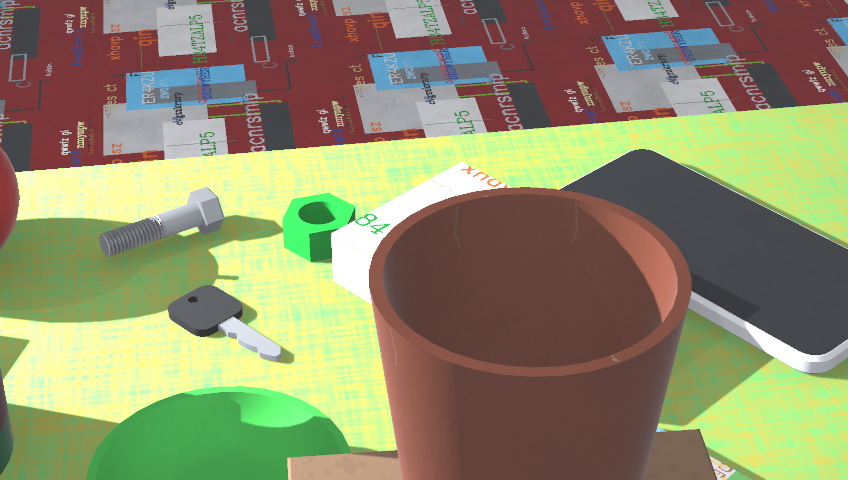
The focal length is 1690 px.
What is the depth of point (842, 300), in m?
0.625
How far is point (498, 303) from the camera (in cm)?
40.9
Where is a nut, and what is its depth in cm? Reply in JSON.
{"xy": [315, 224], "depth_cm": 65.8}
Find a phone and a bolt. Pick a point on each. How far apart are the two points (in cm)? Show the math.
Phone: at (739, 258), depth ≈ 64.7 cm
Bolt: at (167, 223), depth ≈ 66.4 cm
Difference in the image plane ≈ 22.1 cm
Depth difference = 66.4 − 64.7 = 1.7 cm
Distance = √(difference in the image plane² + depth difference²) = √(22.1² + 1.7²) = 22.2 cm
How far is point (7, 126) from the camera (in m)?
2.520
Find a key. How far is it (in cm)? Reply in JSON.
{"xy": [220, 315], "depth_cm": 62.7}
